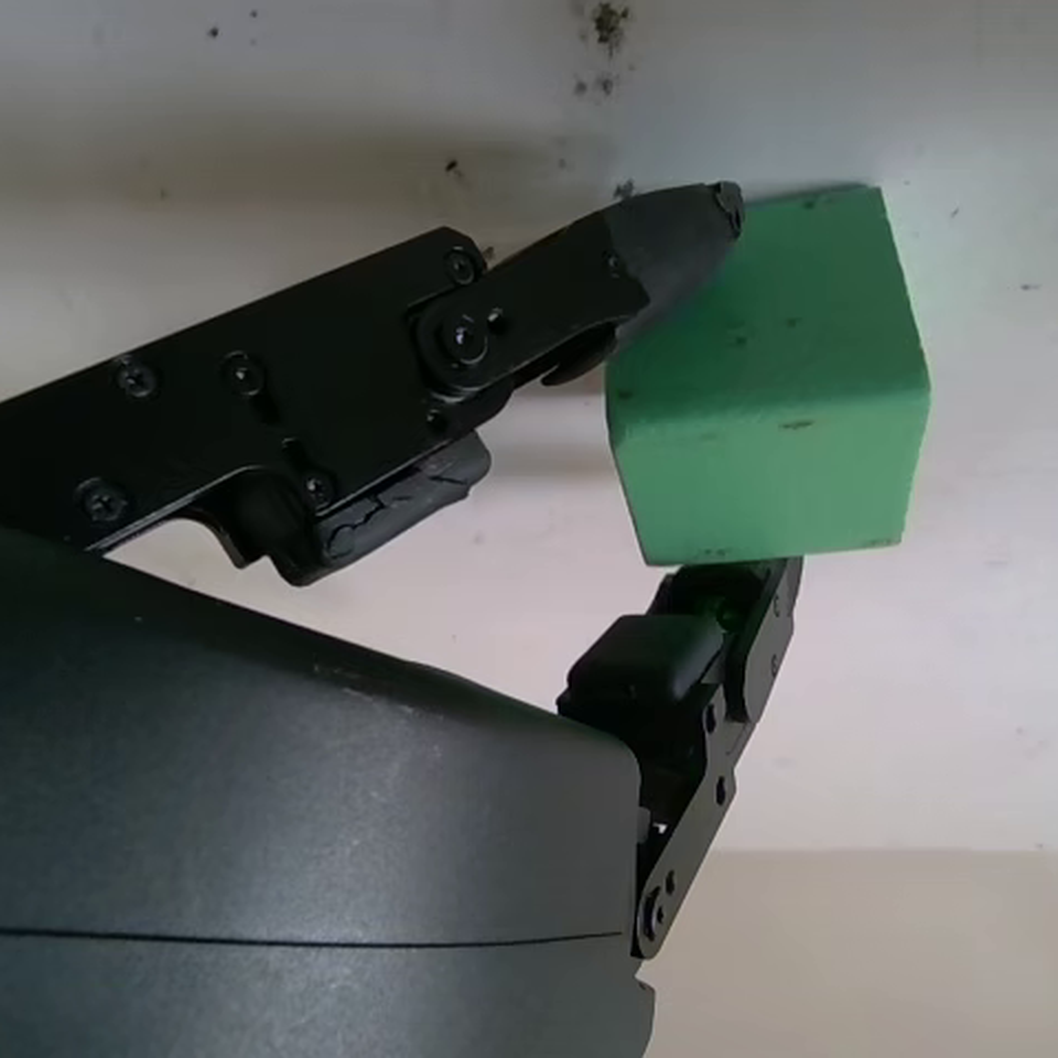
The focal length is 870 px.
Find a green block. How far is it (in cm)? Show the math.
Pixel: (765, 417)
Endpoints: (608, 412), (923, 356)
Apparent size = √((923 - 608)² + (412 - 356)²) = 320 px
Physical size ≈ 4.9 cm
Depth = focal length · physical size / apparent size = 870 · 4.9 / 320 = 13.3 cm
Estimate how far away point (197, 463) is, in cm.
7.8
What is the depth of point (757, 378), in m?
0.136
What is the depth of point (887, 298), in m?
0.139
